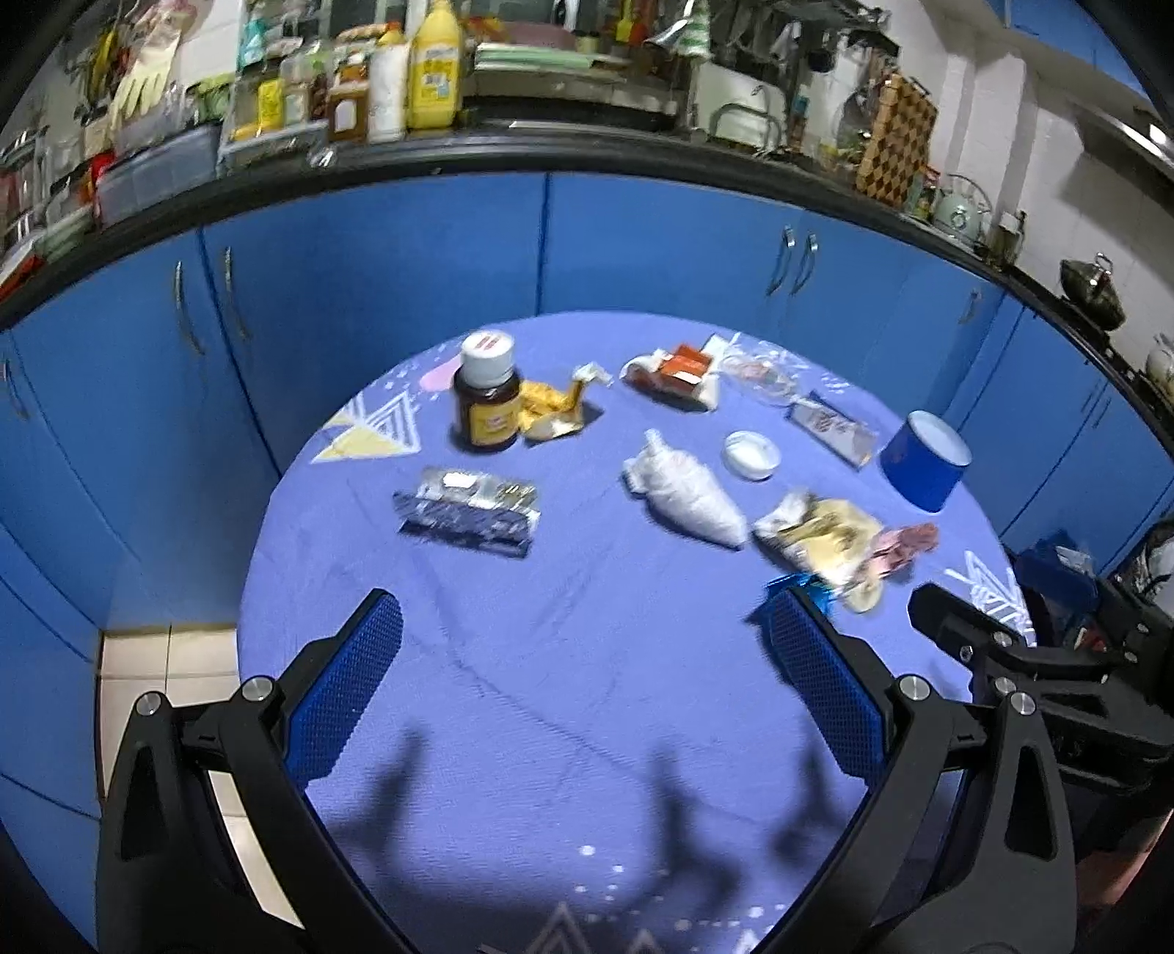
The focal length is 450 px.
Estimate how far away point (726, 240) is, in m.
0.51
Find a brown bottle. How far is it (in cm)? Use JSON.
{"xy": [486, 385], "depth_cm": 26.0}
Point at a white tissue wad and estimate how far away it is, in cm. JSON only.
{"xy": [679, 485], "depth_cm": 25.3}
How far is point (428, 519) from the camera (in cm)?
23.3
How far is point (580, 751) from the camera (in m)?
0.17
